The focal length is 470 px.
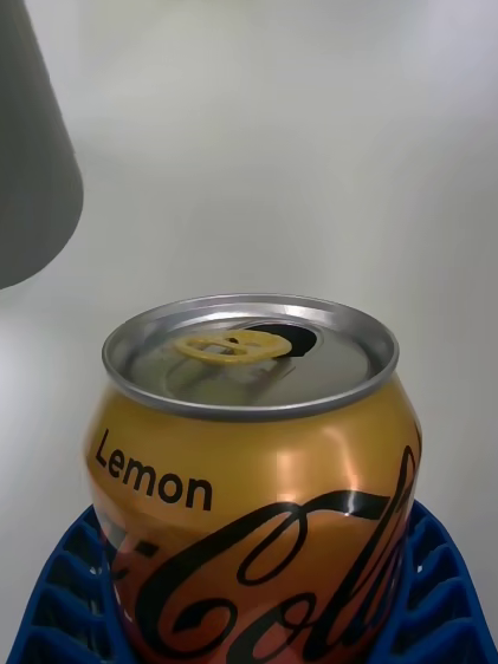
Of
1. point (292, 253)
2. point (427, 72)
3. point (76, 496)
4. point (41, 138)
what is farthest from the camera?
point (427, 72)

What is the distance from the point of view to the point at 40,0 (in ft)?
1.411

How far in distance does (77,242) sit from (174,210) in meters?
0.079

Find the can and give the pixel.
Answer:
(253, 495)

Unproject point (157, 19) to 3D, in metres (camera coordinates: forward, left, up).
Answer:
(0.432, 0.083, 0.287)

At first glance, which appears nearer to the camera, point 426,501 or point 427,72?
point 426,501

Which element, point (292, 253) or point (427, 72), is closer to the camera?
point (292, 253)

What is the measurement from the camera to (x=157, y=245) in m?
0.365

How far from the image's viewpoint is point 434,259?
14.70 inches

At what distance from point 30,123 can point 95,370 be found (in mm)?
161

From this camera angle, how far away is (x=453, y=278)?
369 millimetres

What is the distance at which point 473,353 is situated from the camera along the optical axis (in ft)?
1.151

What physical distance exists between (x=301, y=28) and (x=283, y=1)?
0.119 feet

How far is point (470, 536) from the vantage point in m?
0.310

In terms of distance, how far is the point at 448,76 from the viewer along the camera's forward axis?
0.432 m

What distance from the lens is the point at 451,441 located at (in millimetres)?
329

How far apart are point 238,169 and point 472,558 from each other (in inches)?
13.37

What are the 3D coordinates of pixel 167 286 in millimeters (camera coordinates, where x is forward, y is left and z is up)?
(355, 62, 34)
